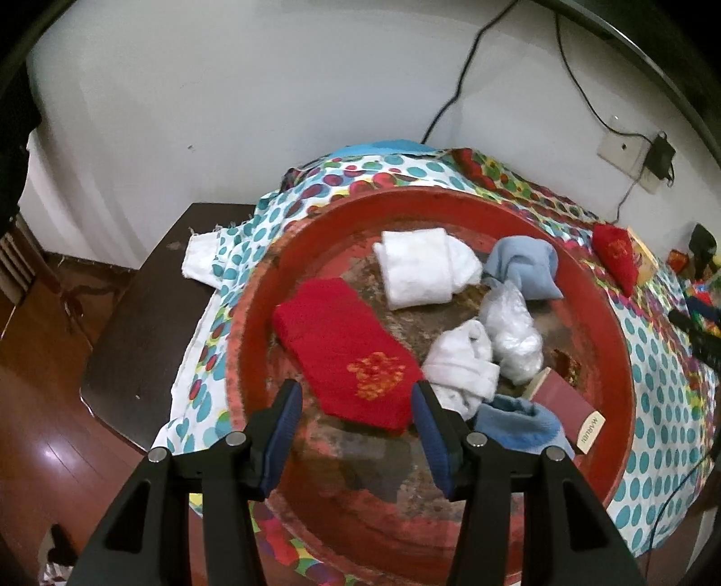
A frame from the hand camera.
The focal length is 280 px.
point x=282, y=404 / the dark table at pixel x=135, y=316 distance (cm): 43.7
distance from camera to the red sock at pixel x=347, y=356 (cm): 14.3
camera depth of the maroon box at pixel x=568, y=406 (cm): 12.8
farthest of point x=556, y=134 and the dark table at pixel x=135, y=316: dark table at pixel x=135, y=316
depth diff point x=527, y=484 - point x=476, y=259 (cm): -14.2
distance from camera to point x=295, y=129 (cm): 37.9
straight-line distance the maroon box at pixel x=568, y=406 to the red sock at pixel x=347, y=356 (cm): 14.3
